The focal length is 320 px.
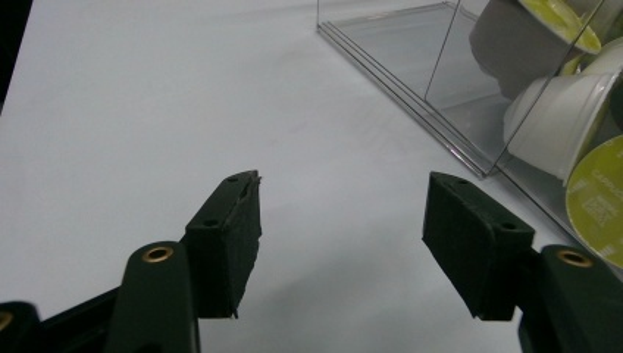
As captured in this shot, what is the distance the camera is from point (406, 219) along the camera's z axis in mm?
147

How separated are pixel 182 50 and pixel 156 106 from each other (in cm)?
7.0

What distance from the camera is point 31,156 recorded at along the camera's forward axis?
0.165 meters

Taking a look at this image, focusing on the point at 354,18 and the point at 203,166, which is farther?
the point at 354,18

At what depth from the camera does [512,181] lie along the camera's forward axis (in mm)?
165

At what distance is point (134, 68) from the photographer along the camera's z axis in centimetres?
22.3

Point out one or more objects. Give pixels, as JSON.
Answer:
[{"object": "clear box", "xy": [470, 158]}]

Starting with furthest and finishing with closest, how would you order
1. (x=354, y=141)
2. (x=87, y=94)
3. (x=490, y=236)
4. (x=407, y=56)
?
(x=407, y=56), (x=87, y=94), (x=354, y=141), (x=490, y=236)

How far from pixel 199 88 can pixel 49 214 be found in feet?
0.358

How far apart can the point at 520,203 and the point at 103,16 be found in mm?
346

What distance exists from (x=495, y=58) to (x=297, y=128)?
0.104m

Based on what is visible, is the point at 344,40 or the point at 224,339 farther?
the point at 344,40

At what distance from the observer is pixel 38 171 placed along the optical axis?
0.520ft

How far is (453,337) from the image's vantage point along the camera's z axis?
0.114 m

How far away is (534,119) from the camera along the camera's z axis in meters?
0.136

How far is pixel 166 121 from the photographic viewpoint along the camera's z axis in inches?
7.35

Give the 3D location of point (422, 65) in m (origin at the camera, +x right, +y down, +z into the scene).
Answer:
(0.084, -0.084, 0.240)

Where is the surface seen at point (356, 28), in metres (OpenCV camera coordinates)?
(0.039, -0.129, 0.278)
